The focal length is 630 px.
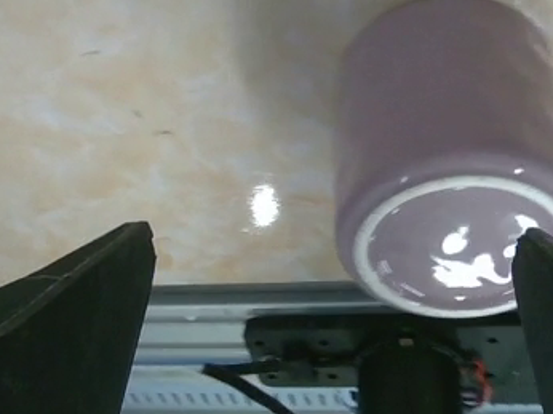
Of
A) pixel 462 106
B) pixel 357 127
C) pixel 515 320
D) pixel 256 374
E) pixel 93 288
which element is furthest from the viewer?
pixel 256 374

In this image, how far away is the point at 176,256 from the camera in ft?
1.18

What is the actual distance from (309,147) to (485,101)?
115 millimetres

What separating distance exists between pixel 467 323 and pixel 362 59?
0.20 metres

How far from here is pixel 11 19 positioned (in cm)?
25.5

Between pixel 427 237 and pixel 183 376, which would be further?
pixel 183 376

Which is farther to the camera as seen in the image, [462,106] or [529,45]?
[529,45]

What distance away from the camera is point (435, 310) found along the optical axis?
217mm

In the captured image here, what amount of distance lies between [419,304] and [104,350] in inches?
4.81

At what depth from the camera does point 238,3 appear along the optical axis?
23.6cm

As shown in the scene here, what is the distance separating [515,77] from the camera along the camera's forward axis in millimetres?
191

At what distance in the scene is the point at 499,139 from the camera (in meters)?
0.17

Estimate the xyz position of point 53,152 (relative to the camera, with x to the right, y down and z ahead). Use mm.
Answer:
(-107, -27, 308)

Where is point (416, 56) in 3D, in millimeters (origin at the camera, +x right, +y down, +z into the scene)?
(47, -50, 204)

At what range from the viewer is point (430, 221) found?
187 millimetres

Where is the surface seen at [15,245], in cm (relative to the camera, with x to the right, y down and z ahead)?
(-14.7, 2.1, 36.7)

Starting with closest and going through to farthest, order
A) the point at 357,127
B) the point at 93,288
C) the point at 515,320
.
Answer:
the point at 93,288
the point at 357,127
the point at 515,320

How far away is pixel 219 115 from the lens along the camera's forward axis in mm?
279

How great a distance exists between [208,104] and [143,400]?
290 millimetres

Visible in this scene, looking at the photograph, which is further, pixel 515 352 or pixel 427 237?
pixel 515 352

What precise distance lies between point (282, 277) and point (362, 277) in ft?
0.51

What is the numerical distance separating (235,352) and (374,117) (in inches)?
10.42

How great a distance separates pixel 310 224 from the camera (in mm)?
325
